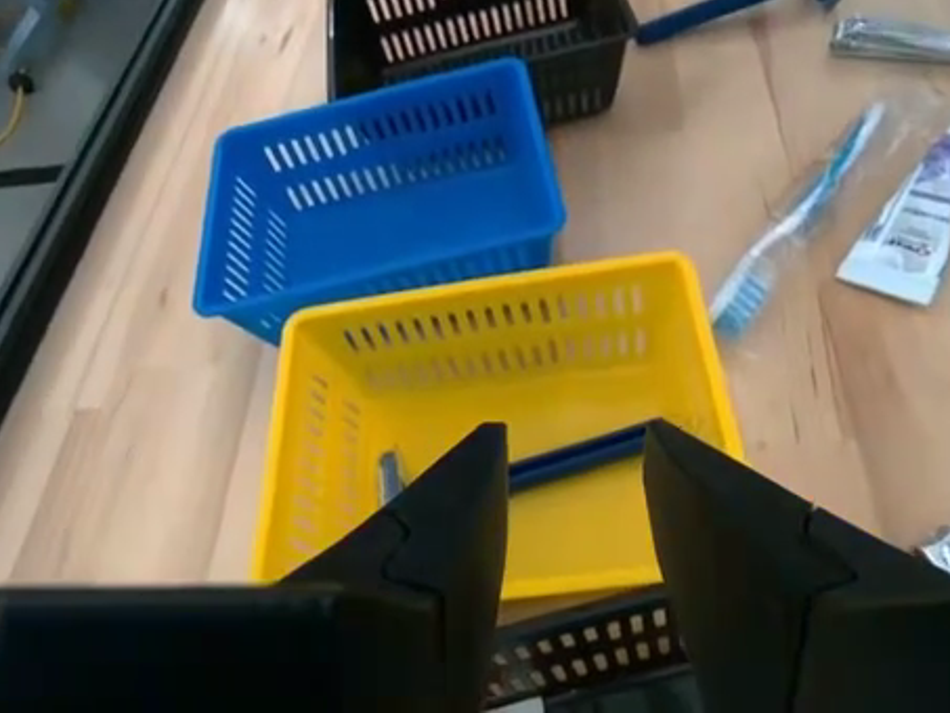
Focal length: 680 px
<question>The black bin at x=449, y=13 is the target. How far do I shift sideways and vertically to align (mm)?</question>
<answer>52 mm to the left, 102 mm up</answer>
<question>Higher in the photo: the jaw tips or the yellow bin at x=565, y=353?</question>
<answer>The yellow bin at x=565, y=353</answer>
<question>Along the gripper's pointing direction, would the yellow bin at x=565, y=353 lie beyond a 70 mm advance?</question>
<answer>Yes</answer>
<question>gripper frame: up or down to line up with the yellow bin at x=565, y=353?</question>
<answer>Down</answer>
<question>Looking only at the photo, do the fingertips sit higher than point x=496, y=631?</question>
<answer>Yes</answer>
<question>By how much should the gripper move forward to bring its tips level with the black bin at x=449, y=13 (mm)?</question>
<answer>Approx. 348 mm</answer>
